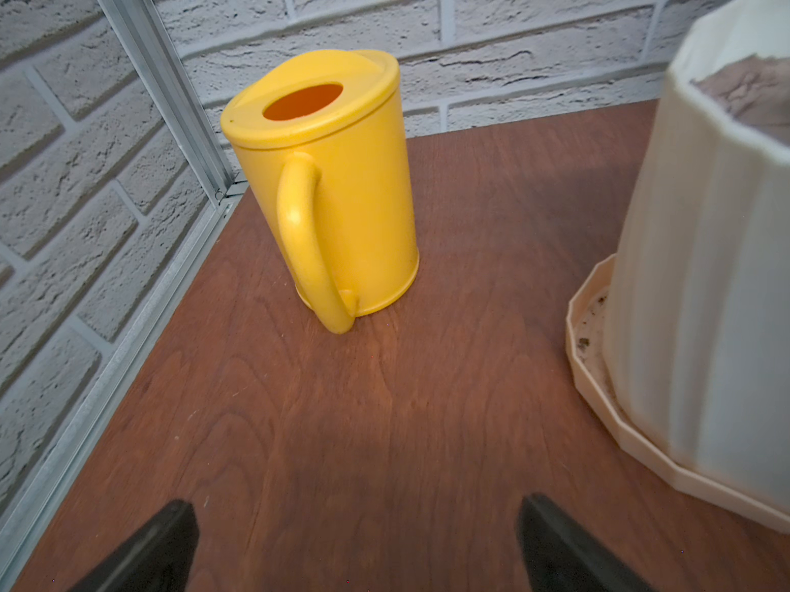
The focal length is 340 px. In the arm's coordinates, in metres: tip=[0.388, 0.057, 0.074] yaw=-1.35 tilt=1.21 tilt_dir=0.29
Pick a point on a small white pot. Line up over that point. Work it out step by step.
Small white pot: pixel (731, 320)
Going straight down, the gripper lands at: (391, 557)
Gap right in the image ≈ 0.099 m
Gap up in the image ≈ 0.029 m
Image right, in the arm's axes = (cos(yaw), sin(yaw)) = (cos(-1.35), sin(-1.35)) = (0.219, -0.976)
Image up, in the arm's axes = (-sin(yaw), cos(yaw)) = (0.976, 0.219)
Move = gap right × image right + gap up × image up = 0.099 × (0.219, -0.976) + 0.029 × (0.976, 0.219) = (0.050, -0.090) m
New position = tip + move = (0.388, 0.057) + (0.050, -0.090) = (0.438, -0.033) m
Length of the move = √(0.050² + (-0.090)²) = 0.103 m
Lined up before moving (within 0.02 m)? 0.103 ≥ 0.02, so no
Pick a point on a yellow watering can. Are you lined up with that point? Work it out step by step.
Yellow watering can: pixel (314, 125)
Going straight down, the gripper lands at: (391, 557)
Gap right in the image ≈ -0.010 m
Gap up in the image ≈ 0.130 m
Image right, in the arm's axes = (cos(yaw), sin(yaw)) = (cos(-1.35), sin(-1.35)) = (0.219, -0.976)
Image up, in the arm's axes = (-sin(yaw), cos(yaw)) = (0.976, 0.219)
Move = gap right × image right + gap up × image up = -0.010 × (0.219, -0.976) + 0.130 × (0.976, 0.219) = (0.125, 0.038) m
New position = tip + move = (0.388, 0.057) + (0.125, 0.038) = (0.513, 0.095) m
Length of the move = √(0.125² + 0.038²) = 0.131 m
Lined up (within 0.02 m)? 0.131 ≥ 0.02, so no
